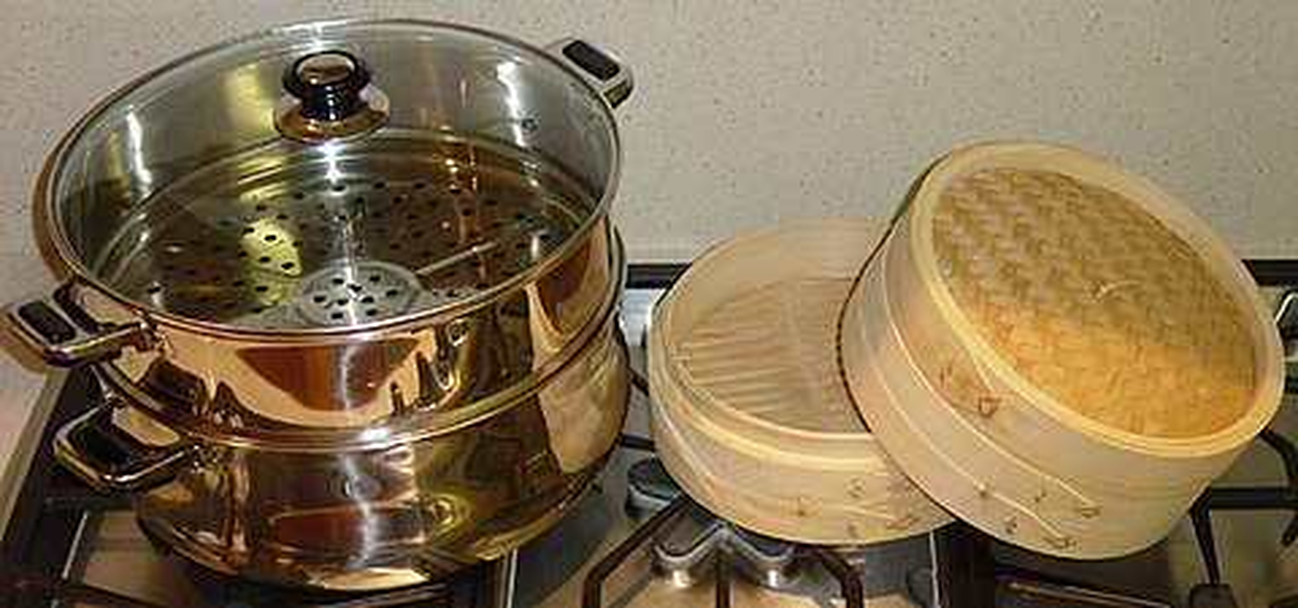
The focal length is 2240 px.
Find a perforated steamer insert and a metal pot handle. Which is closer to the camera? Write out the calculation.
Perforated steamer insert: pixel (344, 236), depth ≈ 124.3 cm
Metal pot handle: pixel (117, 452), depth ≈ 112.9 cm
Depths: 112.9 < 124.3
Answer: metal pot handle
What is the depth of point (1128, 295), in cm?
116.0
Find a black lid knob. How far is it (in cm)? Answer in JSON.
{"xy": [328, 85], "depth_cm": 116.4}
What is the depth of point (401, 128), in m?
1.262
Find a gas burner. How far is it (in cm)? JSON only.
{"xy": [704, 536], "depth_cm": 122.7}
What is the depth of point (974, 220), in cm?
117.6
